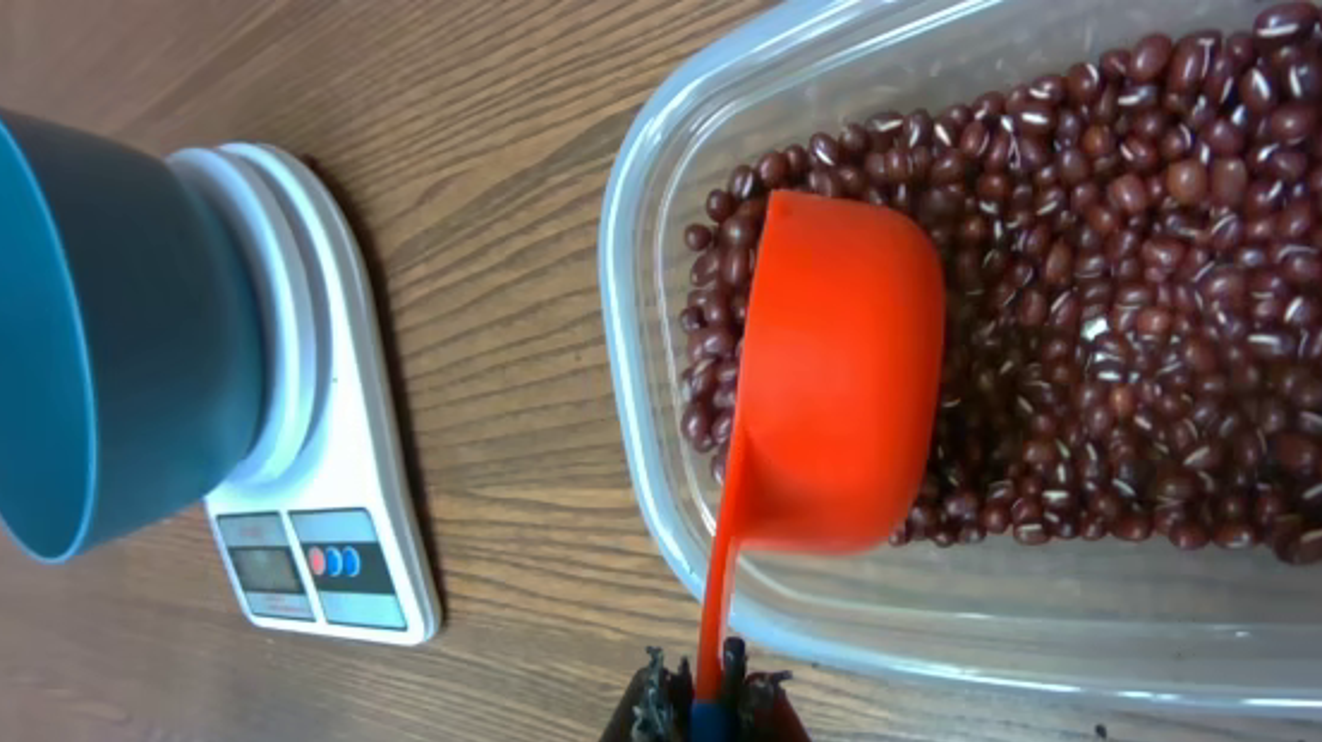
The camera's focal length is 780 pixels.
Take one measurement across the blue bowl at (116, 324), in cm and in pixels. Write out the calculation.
Physical size ≈ 13.8 cm
Edges: (117, 144), (117, 537)
Size in the image = 537 - 144 = 393 px
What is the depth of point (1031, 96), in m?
0.147
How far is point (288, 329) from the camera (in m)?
0.294
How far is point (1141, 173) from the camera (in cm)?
14.5
